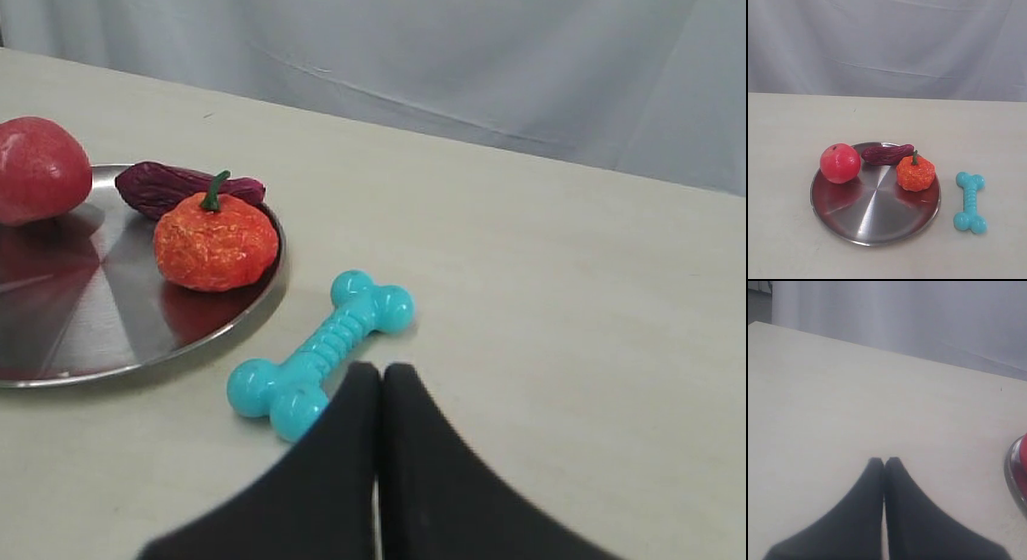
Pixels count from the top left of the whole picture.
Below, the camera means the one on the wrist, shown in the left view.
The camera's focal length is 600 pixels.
the spot at pixel (395, 489) depth (inches): 3.3
the bone at (322, 351) depth (inches): 13.7
the plate at (79, 319) depth (inches): 15.1
the spot at pixel (42, 277) depth (inches): 16.3
the spot at pixel (19, 494) depth (inches): 11.3
the spot at pixel (480, 127) depth (inches): 42.4
depth at the spot at pixel (346, 41) (inches): 41.6
spatial distance the bone at (322, 351) to the plate at (79, 319) (inches): 6.4
